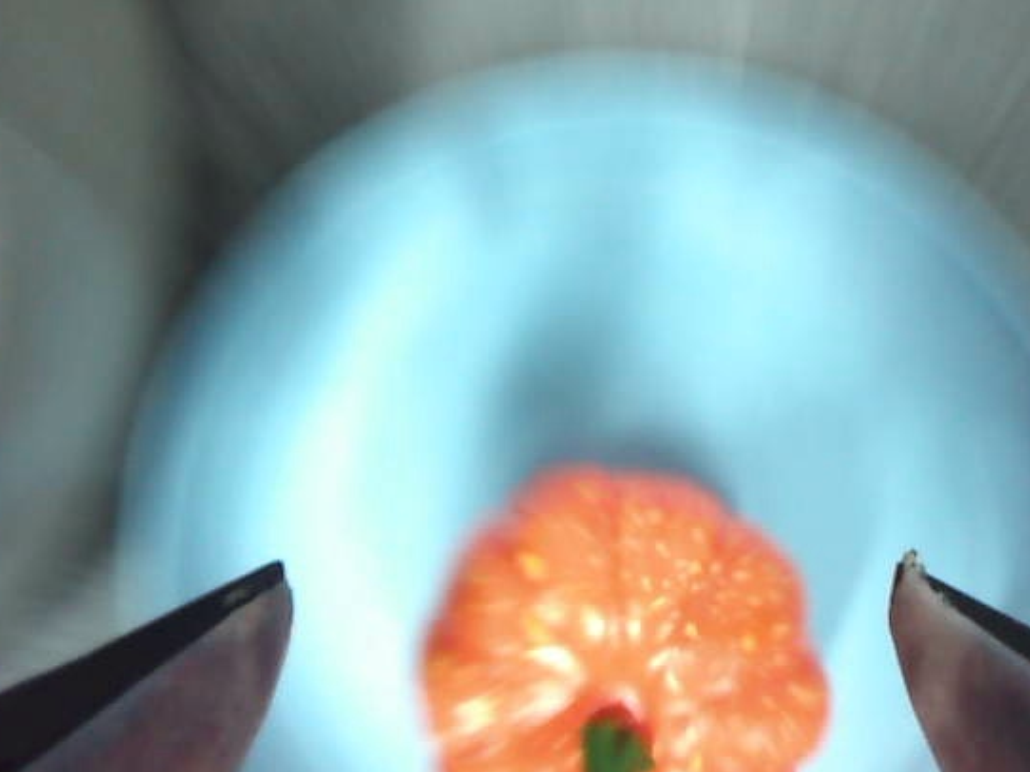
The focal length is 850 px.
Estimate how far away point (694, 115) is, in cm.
18.1
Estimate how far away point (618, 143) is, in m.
0.187
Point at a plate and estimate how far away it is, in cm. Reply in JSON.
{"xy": [620, 250], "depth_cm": 20.0}
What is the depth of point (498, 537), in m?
0.152
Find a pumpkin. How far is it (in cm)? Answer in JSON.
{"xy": [628, 670], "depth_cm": 14.6}
